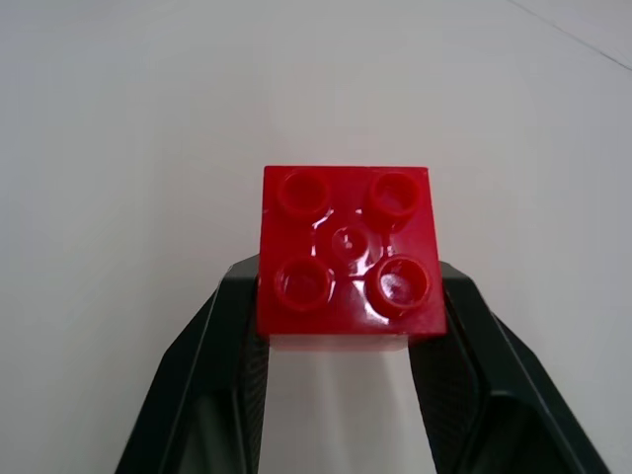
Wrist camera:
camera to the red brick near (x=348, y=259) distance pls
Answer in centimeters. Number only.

7

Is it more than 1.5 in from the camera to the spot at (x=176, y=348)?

yep

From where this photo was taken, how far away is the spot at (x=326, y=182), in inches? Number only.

3

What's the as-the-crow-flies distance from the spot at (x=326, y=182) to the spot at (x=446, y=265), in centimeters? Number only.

3

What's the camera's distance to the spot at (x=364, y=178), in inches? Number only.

3

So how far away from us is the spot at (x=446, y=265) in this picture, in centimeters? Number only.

9

